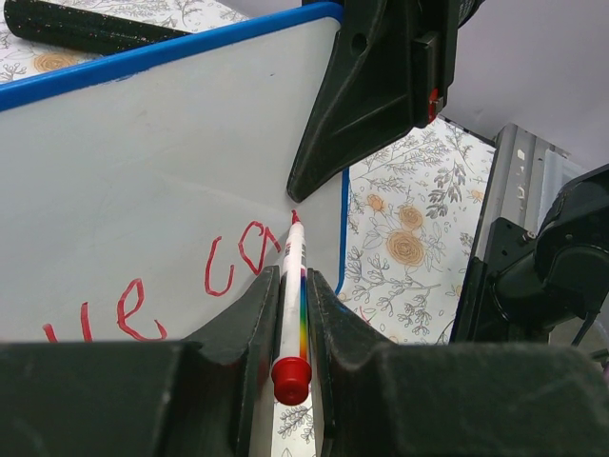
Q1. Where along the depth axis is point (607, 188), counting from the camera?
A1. 25.0cm.

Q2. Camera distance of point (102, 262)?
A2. 14.1cm.

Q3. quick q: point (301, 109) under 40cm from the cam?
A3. Yes.

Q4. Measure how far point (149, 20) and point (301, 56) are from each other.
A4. 39.8cm.

